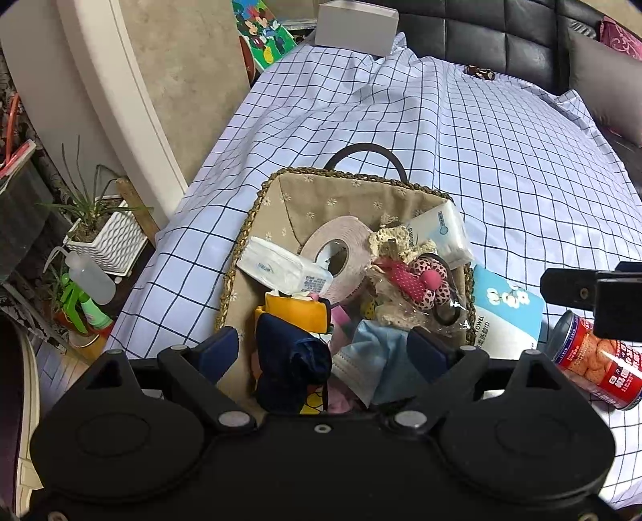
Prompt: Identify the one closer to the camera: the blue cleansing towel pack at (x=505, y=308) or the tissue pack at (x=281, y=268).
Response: the tissue pack

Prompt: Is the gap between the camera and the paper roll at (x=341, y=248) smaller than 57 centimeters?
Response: yes

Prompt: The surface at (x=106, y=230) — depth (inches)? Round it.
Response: 17 inches

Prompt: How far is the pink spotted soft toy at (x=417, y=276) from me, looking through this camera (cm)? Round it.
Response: 20 centimeters

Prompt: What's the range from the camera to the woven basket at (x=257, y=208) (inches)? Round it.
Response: 10 inches

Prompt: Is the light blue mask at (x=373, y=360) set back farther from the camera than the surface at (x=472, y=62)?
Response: no

